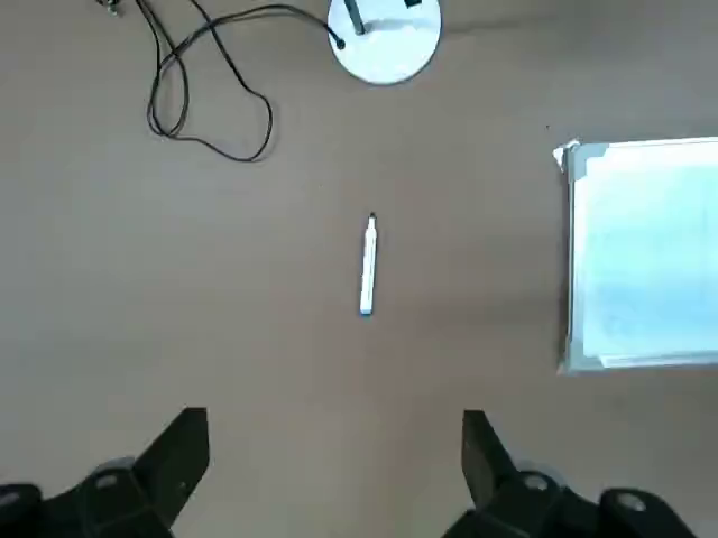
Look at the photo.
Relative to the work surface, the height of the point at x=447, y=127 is 0 in.
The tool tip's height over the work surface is 17 in.
